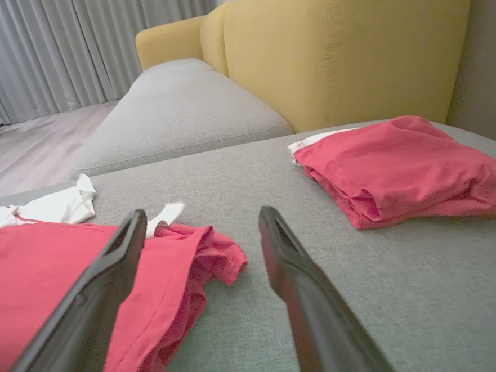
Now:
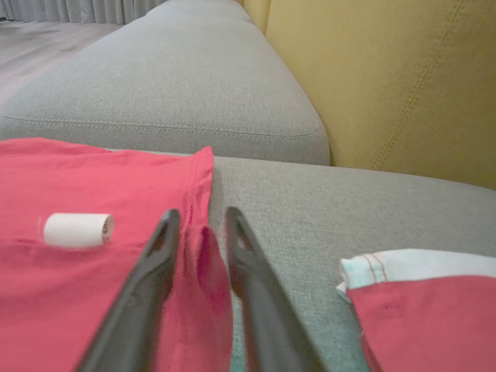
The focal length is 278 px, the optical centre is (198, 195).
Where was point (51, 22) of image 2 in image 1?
[44, 116]
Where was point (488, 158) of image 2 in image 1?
[389, 104]
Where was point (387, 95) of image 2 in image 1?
[313, 88]
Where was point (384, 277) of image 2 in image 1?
[303, 145]
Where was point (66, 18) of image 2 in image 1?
[56, 110]
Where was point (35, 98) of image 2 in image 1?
[95, 154]
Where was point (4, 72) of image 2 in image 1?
[22, 164]
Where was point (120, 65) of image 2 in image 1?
[140, 121]
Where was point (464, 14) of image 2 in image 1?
[333, 32]
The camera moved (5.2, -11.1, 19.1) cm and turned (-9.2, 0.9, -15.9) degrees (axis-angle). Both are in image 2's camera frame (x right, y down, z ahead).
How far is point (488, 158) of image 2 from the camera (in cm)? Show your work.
Match in image 1: (389, 104)
Lens distortion: too large to triangulate
Depth ≈ 34.2 cm
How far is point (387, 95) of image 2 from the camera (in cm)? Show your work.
Match in image 1: (313, 88)
Lens distortion: small
Without the rotation = (313, 88) rotated by (9.2, -0.9, 15.9) degrees = (348, 73)
Parallax in x = 348 − 387 = -39 px
Pixels from centre = 348 − 198 = 150 px
Depth = (focal length × move right − pixels from centre × move ahead) / parallax = (278 × 5.2 − 150 × 19.1) / (-39) = (1445.6 − 2865) / (-39) = -1419.4 / (-39) = 36.4 cm
